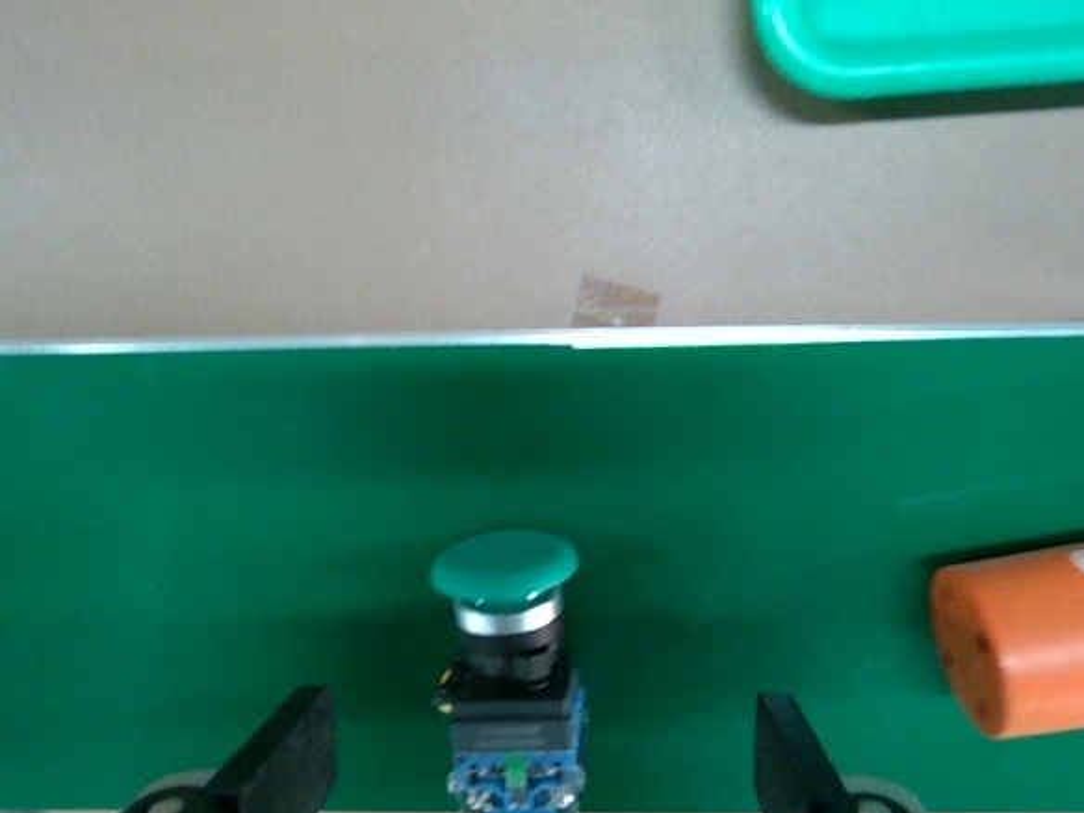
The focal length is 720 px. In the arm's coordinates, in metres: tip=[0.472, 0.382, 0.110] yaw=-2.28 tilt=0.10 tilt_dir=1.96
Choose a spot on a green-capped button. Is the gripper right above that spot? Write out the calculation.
Green-capped button: at (496, 570)
Spot straight below the gripper: (562, 645)
Error right in the image ≈ -0.017 m
Error up in the image ≈ 0.021 m
Image right, in the arm's axes = (cos(yaw), sin(yaw)) = (cos(-2.28), sin(-2.28)) = (-0.651, -0.759)
Image up, in the arm's axes = (-sin(yaw), cos(yaw)) = (0.759, -0.651)
Move = error right * image right + error up * image up = -0.017 * (-0.651, -0.759) + 0.021 * (0.759, -0.651) = (0.027, -0.001) m
New position = tip + move = (0.472, 0.382) + (0.027, -0.001) = (0.499, 0.381) m
Distance to move = sqrt(0.027^2 + (-0.001)^2) = 0.027 m
Lined up (within 0.02 m)? 0.027 >= 0.02, so no
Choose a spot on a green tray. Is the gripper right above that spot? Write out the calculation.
Green tray: at (229, 520)
Spot straight below the gripper: (562, 645)
Error right in the image ≈ -0.098 m
Error up in the image ≈ 0.029 m
Image right, in the arm's axes = (cos(yaw), sin(yaw)) = (cos(-2.28), sin(-2.28)) = (-0.651, -0.759)
Image up, in the arm's axes = (-sin(yaw), cos(yaw)) = (0.759, -0.651)
Move = error right * image right + error up * image up = -0.098 * (-0.651, -0.759) + 0.029 * (0.759, -0.651) = (0.086, 0.056) m
New position = tip + move = (0.472, 0.382) + (0.086, 0.056) = (0.558, 0.438) m
Distance to move = sqrt(0.086^2 + 0.056^2) = 0.103 m
Lined up (within 0.02 m)? 0.103 >= 0.02, so no
